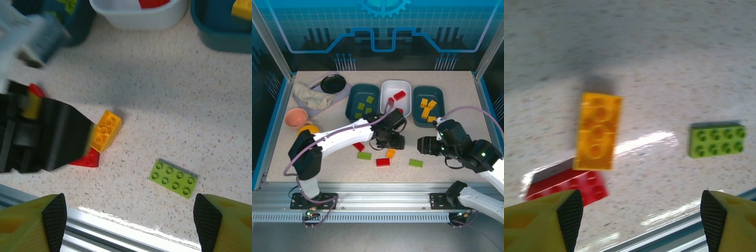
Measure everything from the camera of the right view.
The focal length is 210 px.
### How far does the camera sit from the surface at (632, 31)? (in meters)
0.170

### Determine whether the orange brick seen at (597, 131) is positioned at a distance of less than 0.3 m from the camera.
Yes

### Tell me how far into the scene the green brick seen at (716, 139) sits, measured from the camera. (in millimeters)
206

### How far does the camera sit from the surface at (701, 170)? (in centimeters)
22.7

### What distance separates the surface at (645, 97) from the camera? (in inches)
7.4

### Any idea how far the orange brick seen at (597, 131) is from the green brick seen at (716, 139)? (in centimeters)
12.3

